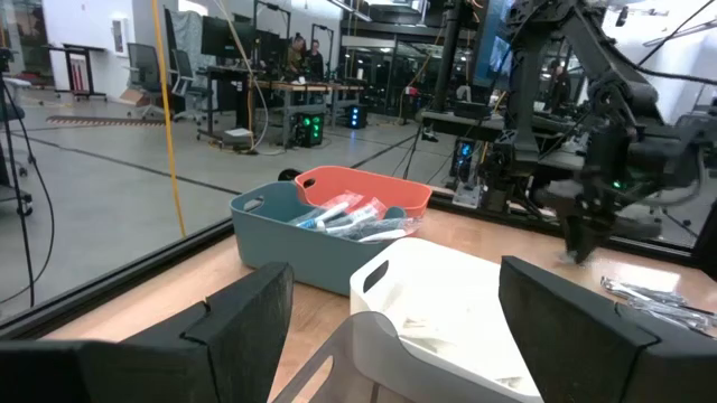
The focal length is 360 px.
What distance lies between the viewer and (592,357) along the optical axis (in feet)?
0.22

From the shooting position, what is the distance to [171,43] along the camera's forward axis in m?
4.75

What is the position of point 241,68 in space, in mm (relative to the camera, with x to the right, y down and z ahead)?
(-1319, -1504, 3970)

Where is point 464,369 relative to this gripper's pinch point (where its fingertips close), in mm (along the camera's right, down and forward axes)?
(61, 95, 142)

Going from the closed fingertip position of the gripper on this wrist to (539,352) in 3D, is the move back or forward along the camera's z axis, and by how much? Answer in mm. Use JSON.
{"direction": "back", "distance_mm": 25}

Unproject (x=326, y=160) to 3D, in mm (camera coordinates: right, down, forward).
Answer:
(-408, -526, 4252)

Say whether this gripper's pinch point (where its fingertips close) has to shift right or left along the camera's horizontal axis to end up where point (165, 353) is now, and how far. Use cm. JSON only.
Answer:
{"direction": "left", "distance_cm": 3.6}

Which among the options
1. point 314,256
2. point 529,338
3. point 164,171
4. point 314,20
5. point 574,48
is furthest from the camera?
point 314,20

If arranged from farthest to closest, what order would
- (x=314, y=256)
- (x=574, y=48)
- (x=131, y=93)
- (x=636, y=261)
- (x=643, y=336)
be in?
(x=131, y=93)
(x=636, y=261)
(x=574, y=48)
(x=314, y=256)
(x=643, y=336)

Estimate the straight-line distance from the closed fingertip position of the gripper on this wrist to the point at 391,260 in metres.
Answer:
0.26

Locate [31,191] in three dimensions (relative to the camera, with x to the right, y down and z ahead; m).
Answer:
(-2.318, -0.096, 2.527)

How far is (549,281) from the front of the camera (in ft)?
0.28

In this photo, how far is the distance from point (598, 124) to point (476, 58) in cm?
76.3

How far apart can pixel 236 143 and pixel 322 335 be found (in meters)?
4.25

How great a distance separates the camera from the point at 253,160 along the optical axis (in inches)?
154.64

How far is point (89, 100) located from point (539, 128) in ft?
20.60

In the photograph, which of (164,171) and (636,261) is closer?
(636,261)

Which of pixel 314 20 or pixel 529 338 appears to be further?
pixel 314 20

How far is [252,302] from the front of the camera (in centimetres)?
7.5

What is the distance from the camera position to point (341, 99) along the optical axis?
203.90 inches

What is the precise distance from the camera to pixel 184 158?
369.4 cm

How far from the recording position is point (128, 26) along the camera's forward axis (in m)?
4.87

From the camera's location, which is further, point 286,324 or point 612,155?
point 612,155

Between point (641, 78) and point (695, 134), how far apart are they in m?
0.12

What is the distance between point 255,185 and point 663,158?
305.9cm

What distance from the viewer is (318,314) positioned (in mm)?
381

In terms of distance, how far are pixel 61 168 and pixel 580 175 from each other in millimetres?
3766
